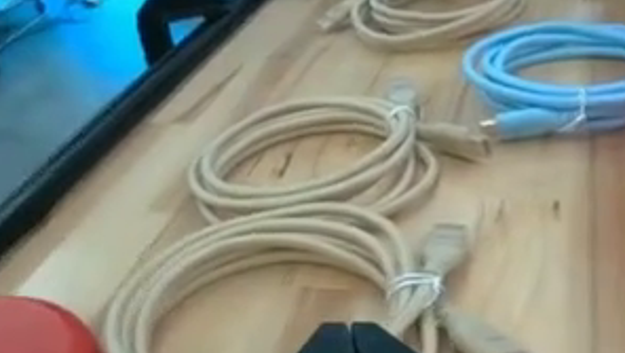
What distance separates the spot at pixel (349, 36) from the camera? The spot at pixel (349, 36) lies at roughly 62.6 centimetres from the camera.
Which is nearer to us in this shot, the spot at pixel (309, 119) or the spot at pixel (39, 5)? Weighing the spot at pixel (309, 119) against the spot at pixel (39, 5) for camera distance, the nearer is the spot at pixel (309, 119).
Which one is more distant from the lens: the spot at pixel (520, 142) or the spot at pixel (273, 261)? Comparing how far the spot at pixel (520, 142) and the spot at pixel (273, 261) are from the camera, the farther is the spot at pixel (520, 142).
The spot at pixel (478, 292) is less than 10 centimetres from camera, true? No.
